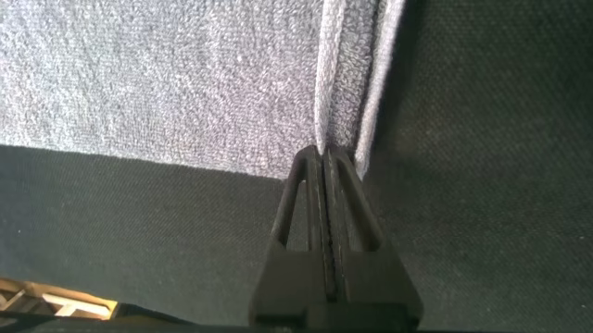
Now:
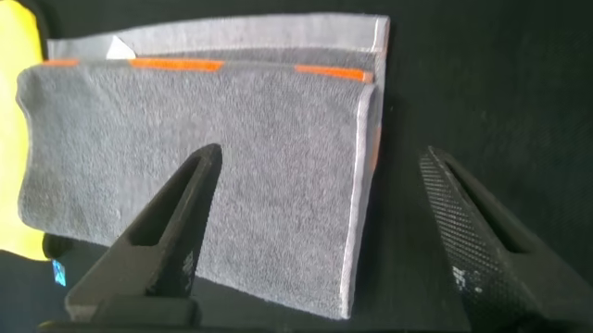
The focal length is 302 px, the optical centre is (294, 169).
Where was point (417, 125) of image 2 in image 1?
out of view
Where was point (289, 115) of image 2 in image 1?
out of view
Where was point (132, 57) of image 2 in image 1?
out of view
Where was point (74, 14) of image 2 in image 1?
out of view
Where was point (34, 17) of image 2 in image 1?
out of view
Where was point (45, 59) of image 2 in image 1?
out of view
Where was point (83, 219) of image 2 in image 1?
out of view
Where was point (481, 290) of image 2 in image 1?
on the gripper
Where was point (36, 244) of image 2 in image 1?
out of view
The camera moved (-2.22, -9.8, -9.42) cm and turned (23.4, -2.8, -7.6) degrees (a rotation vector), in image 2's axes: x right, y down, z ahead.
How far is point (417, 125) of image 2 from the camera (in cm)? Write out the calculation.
Same point in image 1: out of view, so can't triangulate
Depth by eye ≈ 19.0 cm
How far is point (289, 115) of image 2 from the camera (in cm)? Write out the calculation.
Same point in image 1: out of view, so can't triangulate
Depth by eye ≈ 21.3 cm
